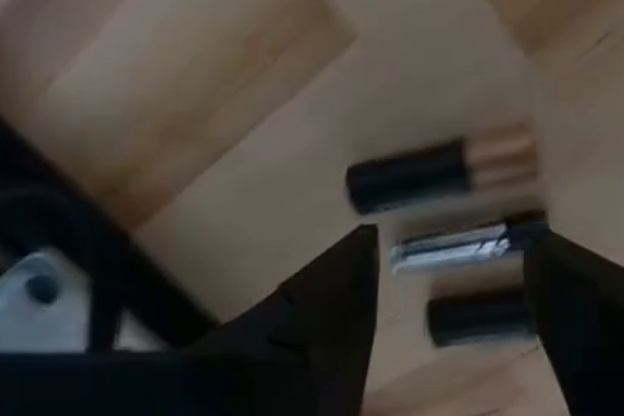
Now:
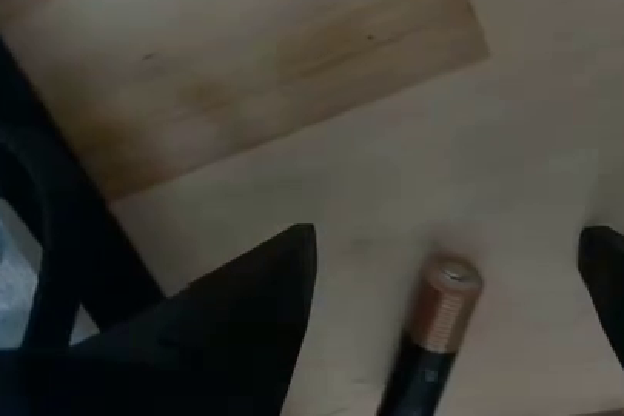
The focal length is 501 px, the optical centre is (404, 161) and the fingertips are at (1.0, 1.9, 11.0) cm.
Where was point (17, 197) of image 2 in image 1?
[62, 241]
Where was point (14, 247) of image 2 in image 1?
[69, 279]
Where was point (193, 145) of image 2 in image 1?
[179, 168]
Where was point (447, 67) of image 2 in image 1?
[333, 54]
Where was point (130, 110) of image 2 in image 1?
[126, 155]
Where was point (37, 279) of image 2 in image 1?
[89, 298]
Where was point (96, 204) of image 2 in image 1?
[120, 239]
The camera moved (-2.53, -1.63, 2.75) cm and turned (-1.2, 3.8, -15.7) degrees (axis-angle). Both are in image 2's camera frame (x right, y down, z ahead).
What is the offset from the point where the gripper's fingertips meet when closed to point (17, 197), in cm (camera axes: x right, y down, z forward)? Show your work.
Match in image 1: (62, 241)
Lens distortion: small
Without the rotation = (62, 241) rotated by (1.2, -3.8, 15.7) degrees = (4, 129)
Disparity in y = 129 - 197 = -68 px
Pixels from centre = 129 - 161 = -32 px
Depth = (focal length * move down - pixels from centre * move ahead) / disparity = (501 * (-1.63) - (-32) * 2.75) / (-68) = (-816.63 - (-88)) / (-68) = -728.63 / (-68) = 10.7 cm
Right of the camera = (x - centre x) * depth / focal length = (17 - 404) * 10.7 / 501 = -8.3 cm
Down from the camera = (y - centre y) * depth / focal length = (197 - 161) * 10.7 / 501 = 0.8 cm
Offset = (right, down, depth) - fingertips = (-8.3, 0.8, 10.7) - (1.0, 1.9, 11.0) = (-9.3, -1.1, -0.3) cm
Between the fingers? no
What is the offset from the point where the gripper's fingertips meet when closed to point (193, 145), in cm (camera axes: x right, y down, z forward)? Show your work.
Match in image 1: (179, 168)
Lens distortion: small
Without the rotation = (179, 168) rotated by (1.2, -3.8, 15.7) degrees = (146, 90)
Disparity in y = 90 - 145 = -55 px
Pixels from centre = 90 - 161 = -71 px
Depth = (focal length * move down - pixels from centre * move ahead) / disparity = (501 * (-1.63) - (-71) * 2.75) / (-55) = (-816.63 - (-195.25)) / (-55) = -621.38 / (-55) = 11.3 cm
Right of the camera = (x - centre x) * depth / focal length = (193 - 404) * 11.3 / 501 = -4.8 cm
Down from the camera = (y - centre y) * depth / focal length = (145 - 161) * 11.3 / 501 = -0.4 cm
Offset = (right, down, depth) - fingertips = (-4.8, -0.4, 11.3) - (1.0, 1.9, 11.0) = (-5.8, -2.3, 0.3) cm
Between the fingers? no
